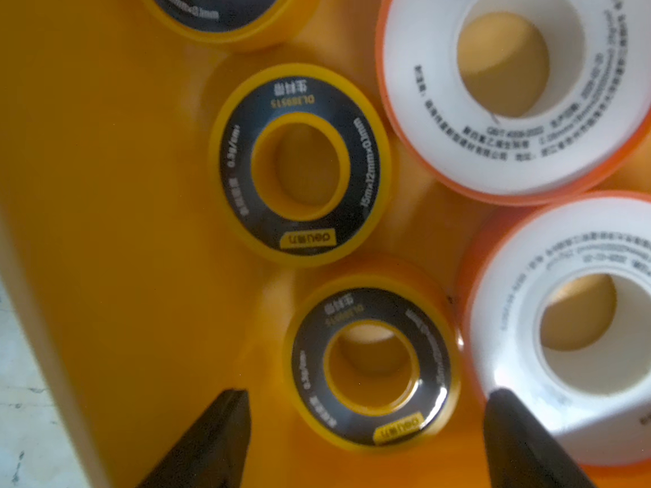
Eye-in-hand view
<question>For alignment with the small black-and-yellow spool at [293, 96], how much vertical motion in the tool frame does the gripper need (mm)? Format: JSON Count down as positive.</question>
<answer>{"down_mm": -62}</answer>
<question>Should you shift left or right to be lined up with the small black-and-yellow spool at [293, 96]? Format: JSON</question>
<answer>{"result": "left"}</answer>
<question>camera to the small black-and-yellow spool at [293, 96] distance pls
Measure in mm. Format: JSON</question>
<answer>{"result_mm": 105}</answer>
